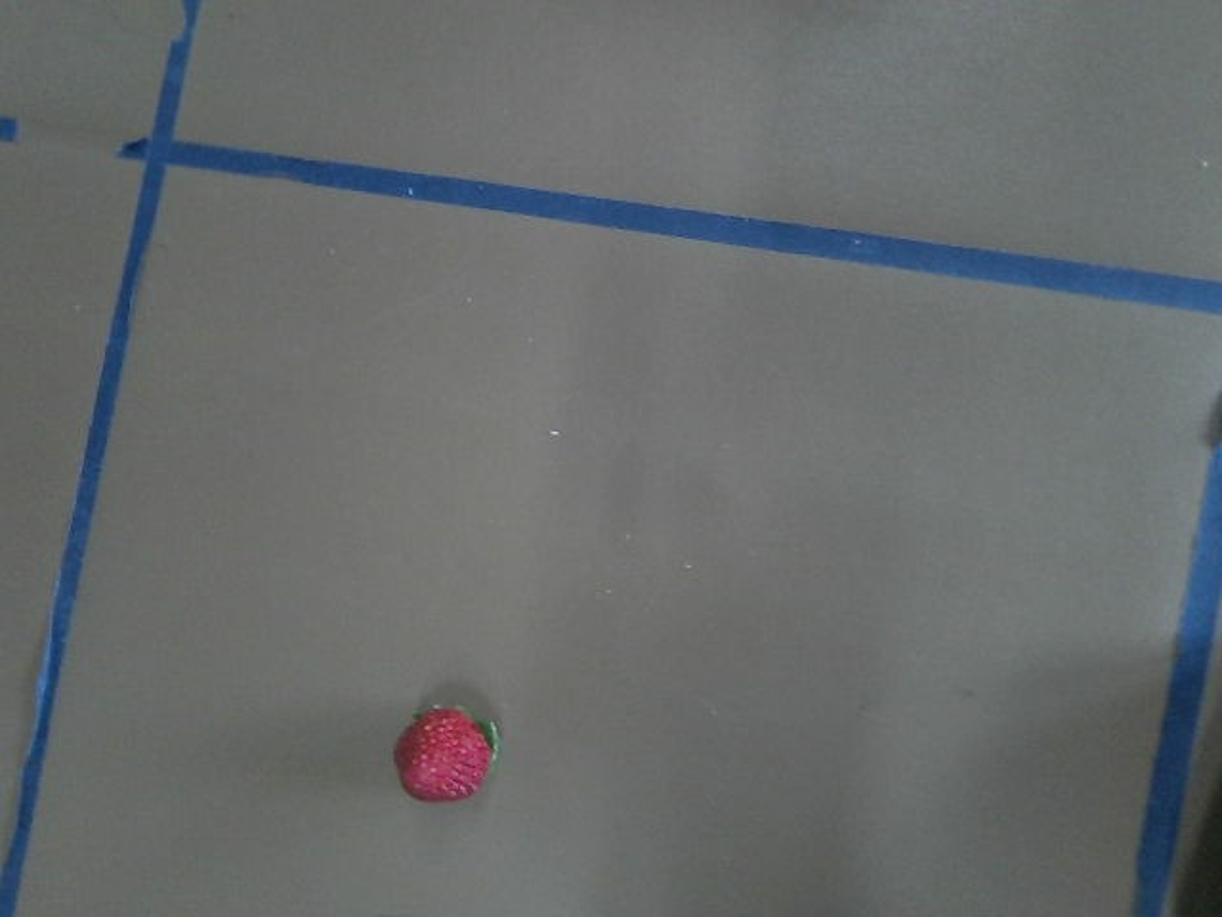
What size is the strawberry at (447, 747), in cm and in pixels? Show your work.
Real span: about 3.1 cm
Endpoints: (422, 798), (465, 711)
Span in the image = sqrt((465 - 422)^2 + (798 - 711)^2) = 97 px
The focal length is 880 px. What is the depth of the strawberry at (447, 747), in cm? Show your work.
Distance = focal length * real span / span in the image = 880 * 3.1 / 97 = 28.1 cm
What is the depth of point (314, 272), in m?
0.339
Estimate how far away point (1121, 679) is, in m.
0.275
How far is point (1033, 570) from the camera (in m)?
0.282
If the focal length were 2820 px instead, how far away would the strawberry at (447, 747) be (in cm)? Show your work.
Distance = focal length * real span / span in the image = 2820 * 3.1 / 97 = 90.1 cm
